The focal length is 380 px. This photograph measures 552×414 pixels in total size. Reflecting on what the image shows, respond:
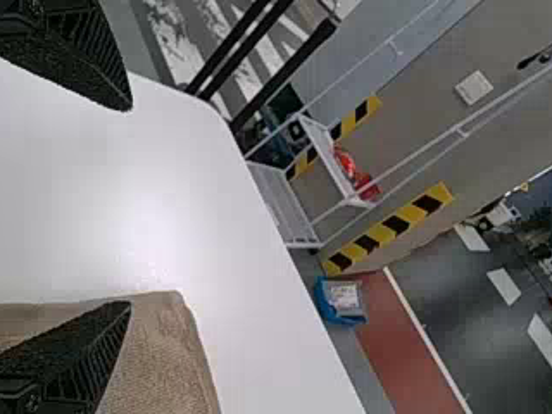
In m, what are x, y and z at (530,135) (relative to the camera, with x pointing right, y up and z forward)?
(1.089, 0.307, 1.575)

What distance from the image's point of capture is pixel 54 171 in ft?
0.910

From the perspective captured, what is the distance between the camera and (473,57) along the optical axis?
173.4 centimetres

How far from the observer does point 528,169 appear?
78.09 inches

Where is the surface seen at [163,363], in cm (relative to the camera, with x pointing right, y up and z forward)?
(-7.1, -9.9, 23.6)

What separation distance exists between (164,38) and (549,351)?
21.883 feet

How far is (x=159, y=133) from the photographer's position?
0.391m

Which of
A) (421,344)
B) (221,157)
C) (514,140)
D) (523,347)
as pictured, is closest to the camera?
(221,157)

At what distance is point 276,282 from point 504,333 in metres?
4.996

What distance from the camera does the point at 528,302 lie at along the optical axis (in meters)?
6.975

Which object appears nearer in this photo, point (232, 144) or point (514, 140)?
point (232, 144)

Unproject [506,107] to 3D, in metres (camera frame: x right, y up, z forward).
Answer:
(1.015, 0.438, 1.624)

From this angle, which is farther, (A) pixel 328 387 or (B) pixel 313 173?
(B) pixel 313 173

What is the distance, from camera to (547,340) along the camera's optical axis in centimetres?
600.5

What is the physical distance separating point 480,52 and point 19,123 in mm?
1953

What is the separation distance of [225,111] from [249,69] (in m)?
0.725

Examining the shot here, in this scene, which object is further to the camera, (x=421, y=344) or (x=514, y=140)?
(x=421, y=344)

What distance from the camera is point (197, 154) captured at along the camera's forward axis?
0.417 meters

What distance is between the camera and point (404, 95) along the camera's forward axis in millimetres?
1928

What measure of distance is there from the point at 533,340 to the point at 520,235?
5.131 metres

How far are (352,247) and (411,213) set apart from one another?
37.0 cm

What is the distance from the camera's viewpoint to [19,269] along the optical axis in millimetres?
222

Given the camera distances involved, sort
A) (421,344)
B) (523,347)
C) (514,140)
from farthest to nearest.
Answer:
(523,347)
(421,344)
(514,140)
